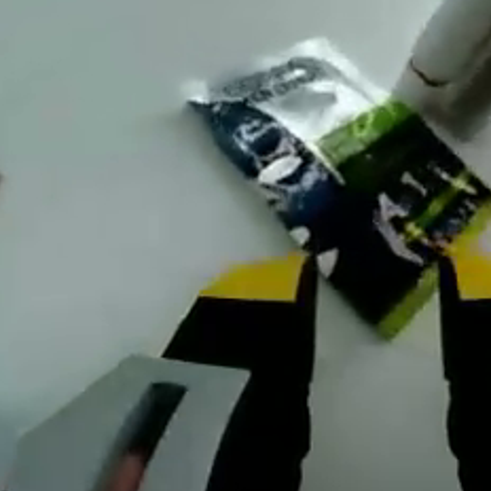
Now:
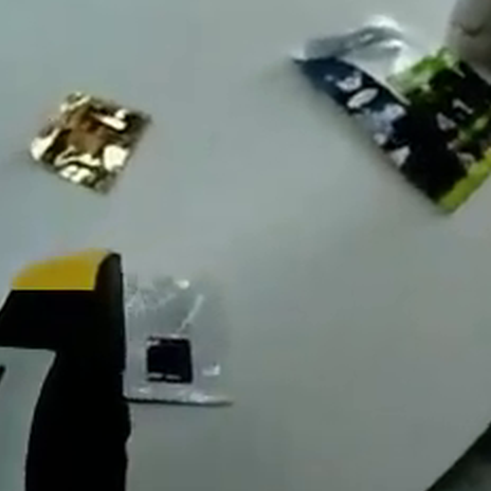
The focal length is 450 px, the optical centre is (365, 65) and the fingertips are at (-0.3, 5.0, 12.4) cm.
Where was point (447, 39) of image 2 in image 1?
[401, 84]
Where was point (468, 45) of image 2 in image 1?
[428, 97]
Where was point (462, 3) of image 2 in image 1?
[428, 44]
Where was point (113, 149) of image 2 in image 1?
out of view
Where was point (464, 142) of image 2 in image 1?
[413, 236]
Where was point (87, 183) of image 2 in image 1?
out of view
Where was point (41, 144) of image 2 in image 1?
out of view
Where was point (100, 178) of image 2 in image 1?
out of view
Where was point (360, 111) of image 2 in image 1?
[273, 185]
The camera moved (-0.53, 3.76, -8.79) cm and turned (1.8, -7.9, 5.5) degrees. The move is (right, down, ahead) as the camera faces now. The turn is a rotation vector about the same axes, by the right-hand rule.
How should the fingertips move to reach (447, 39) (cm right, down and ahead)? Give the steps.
Match in image 1: (401, 84)
Lens distortion: small
With the camera's turn undone = (401, 84) rotated by (-1.8, 7.9, -5.5) degrees = (467, 92)
Parallax in y = 92 - 39 = 53 px
Pixels from centre = 92 - 65 = 27 px
Depth = (focal length * move down - pixels from centre * move ahead) / parallax = (450 * 3.76 - 27 * (-8.79)) / 53 = (1692 - (-237.33)) / 53 = 1929.33 / 53 = 36.4 cm
Right of the camera = (x - centre x) * depth / focal length = (447 - 365) * 36.4 / 450 = 6.6 cm
Down from the camera = (y - centre y) * depth / focal length = (39 - 65) * 36.4 / 450 = -2.1 cm
Offset = (right, down, depth) - fingertips = (6.6, -2.1, 36.4) - (-0.3, 5.0, 12.4) = (6.9, -7.1, 24.0) cm
Would closing now pinch that exact spot? no
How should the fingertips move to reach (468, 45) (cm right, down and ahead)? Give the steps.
Match in image 1: (428, 97)
Lens distortion: small
With the camera's turn undone = (428, 97) rotated by (-1.8, 7.9, -5.5) degrees = (497, 103)
Parallax in y = 103 - 45 = 58 px
Pixels from centre = 103 - 65 = 38 px
Depth = (focal length * move down - pixels from centre * move ahead) / parallax = (450 * 3.76 - 38 * (-8.79)) / 58 = (1692 - (-334.02)) / 58 = 2026.02 / 58 = 34.9 cm
Right of the camera = (x - centre x) * depth / focal length = (468 - 365) * 34.9 / 450 = 8.0 cm
Down from the camera = (y - centre y) * depth / focal length = (45 - 65) * 34.9 / 450 = -1.6 cm
Offset = (right, down, depth) - fingertips = (8.0, -1.6, 34.9) - (-0.3, 5.0, 12.4) = (8.3, -6.6, 22.5) cm
Would closing now pinch that exact spot? no
